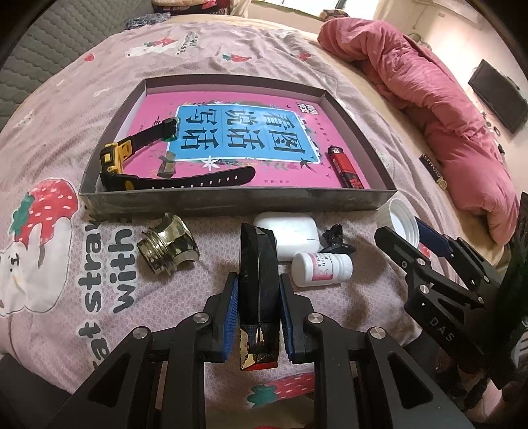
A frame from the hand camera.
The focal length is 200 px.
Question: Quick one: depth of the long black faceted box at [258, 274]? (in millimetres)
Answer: 104mm.

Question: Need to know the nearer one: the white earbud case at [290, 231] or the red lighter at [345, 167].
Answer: The white earbud case.

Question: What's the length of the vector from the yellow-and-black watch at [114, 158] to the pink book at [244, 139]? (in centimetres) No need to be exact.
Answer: 13cm.

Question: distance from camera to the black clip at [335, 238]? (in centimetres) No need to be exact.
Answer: 17cm.

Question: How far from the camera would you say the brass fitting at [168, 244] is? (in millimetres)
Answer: 119mm.

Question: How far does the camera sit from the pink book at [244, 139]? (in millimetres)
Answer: 204mm.

